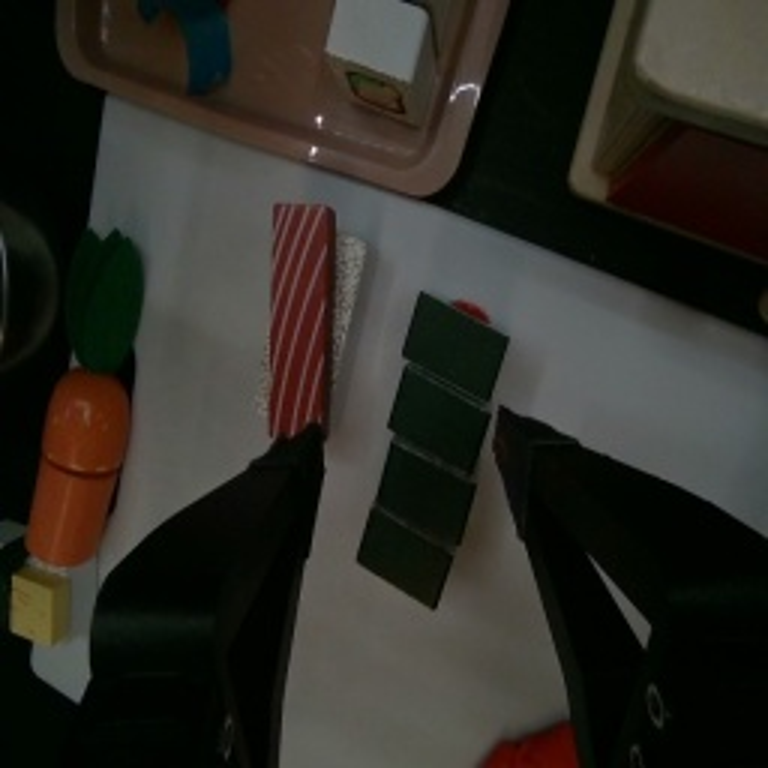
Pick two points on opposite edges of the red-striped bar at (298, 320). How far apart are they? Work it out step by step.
Real size ~ 2.7 cm
Opposite edges: (270, 320), (330, 321)
Size in pixels = sqrt((330 - 270)**2 + (321 - 320)**2) = 60 px
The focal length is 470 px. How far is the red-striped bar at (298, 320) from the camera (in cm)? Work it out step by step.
Distance = focal length * real size / size in pixels = 470 * 2.7 / 60 = 21.1 cm
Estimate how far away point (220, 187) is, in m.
0.242
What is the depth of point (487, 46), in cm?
20.3
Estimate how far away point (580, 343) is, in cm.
21.0
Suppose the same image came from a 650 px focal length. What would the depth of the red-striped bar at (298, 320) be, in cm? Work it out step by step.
Distance = focal length * real size / size in pixels = 650 * 2.7 / 60 = 29.3 cm
